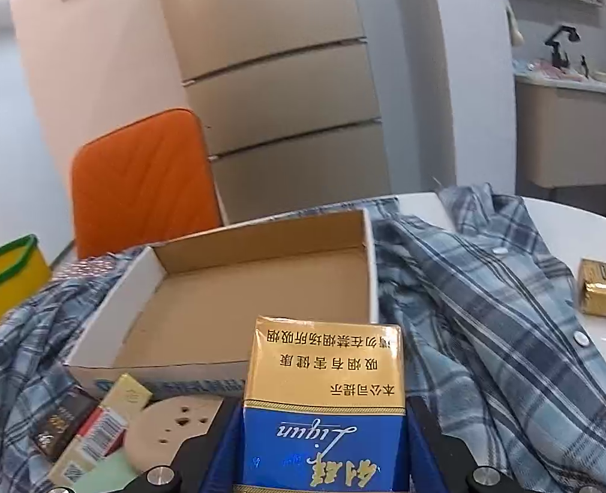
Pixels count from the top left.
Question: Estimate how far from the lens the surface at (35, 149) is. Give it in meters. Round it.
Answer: 2.65 m

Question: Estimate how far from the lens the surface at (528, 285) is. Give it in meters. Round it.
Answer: 0.23 m

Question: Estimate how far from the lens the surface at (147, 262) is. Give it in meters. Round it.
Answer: 0.38 m

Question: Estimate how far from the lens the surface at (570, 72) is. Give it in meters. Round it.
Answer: 1.18 m

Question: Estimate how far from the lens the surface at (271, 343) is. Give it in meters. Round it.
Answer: 0.12 m

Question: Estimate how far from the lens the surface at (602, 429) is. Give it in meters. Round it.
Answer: 0.11 m

